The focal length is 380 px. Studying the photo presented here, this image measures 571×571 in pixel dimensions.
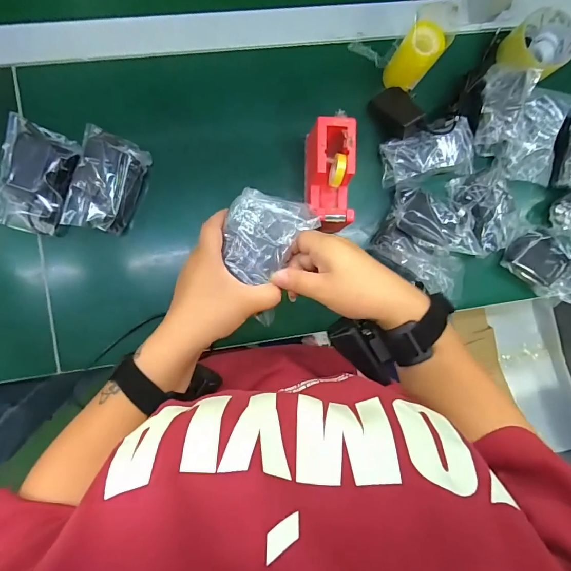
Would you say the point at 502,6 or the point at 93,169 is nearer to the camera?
the point at 93,169

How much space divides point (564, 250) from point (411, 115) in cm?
29.3

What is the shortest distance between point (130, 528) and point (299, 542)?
0.079 metres

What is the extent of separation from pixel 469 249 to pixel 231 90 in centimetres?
41.9

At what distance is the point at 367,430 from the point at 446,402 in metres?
0.122

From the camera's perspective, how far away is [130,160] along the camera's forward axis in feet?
1.565

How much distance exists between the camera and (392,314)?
1.006ft

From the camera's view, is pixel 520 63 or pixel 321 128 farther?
pixel 520 63

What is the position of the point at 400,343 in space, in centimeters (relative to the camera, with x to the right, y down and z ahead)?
(9.3, 4.7, 30.9)

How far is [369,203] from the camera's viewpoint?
22.78 inches

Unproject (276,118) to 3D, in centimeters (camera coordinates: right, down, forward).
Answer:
(-1.5, -26.3, 60.5)

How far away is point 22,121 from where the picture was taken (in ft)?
1.538

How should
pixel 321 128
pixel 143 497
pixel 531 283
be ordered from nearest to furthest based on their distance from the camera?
pixel 143 497, pixel 321 128, pixel 531 283

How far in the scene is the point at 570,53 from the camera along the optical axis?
0.533 m

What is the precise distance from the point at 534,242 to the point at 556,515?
1.354 feet

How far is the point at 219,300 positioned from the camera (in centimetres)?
32.2

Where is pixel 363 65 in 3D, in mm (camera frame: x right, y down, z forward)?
(110, -311, 544)

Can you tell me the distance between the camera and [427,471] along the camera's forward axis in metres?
0.203

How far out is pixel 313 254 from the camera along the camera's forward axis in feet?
1.089

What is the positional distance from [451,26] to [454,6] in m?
0.025

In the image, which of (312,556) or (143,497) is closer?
(312,556)

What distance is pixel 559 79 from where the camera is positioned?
0.658m

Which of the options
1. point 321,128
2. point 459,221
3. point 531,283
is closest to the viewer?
point 321,128
